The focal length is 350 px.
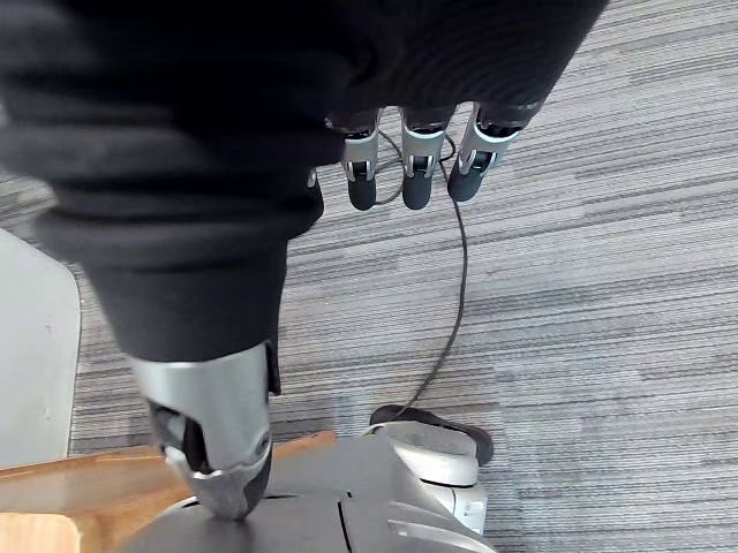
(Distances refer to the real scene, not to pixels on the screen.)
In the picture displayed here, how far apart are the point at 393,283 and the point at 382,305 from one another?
46mm

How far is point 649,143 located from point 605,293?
281 mm

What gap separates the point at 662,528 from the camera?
0.448 metres

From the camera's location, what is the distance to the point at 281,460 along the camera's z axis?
0.205m

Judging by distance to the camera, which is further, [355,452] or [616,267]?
[616,267]

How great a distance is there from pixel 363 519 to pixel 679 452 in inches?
22.59

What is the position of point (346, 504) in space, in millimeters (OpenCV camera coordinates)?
(-5, 83, 135)

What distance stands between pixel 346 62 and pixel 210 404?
0.198 ft

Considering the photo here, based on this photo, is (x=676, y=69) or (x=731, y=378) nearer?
(x=731, y=378)

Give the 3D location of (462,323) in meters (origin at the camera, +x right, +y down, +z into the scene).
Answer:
(0.174, 0.057, 0.585)

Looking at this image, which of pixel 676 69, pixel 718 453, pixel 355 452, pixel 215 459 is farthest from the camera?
pixel 676 69

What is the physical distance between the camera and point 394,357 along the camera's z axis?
59.9cm

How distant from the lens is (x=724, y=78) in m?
0.582

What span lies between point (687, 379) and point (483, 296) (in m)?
0.297

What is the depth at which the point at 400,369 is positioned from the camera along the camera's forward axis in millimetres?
591

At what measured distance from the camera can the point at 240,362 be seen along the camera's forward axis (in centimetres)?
6.2

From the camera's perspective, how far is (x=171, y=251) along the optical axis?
4.7cm

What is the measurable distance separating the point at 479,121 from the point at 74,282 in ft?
3.028

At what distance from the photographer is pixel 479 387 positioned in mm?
551

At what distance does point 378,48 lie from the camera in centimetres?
5.2

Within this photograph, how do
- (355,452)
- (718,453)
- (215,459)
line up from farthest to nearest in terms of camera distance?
(718,453)
(355,452)
(215,459)

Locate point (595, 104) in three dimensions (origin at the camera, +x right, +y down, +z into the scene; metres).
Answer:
(0.430, -0.338, 0.631)

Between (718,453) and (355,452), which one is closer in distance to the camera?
(355,452)
